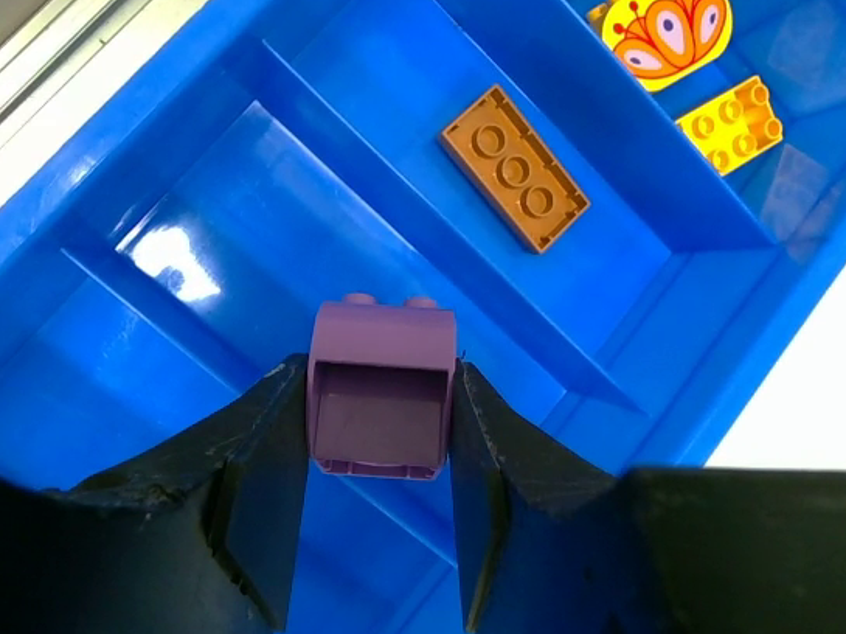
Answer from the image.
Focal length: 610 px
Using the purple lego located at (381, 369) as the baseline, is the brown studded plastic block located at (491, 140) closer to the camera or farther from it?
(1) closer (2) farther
(2)
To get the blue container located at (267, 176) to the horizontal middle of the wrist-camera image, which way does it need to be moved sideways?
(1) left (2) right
(2)
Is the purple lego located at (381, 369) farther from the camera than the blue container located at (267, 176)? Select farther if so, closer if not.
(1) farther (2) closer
(2)
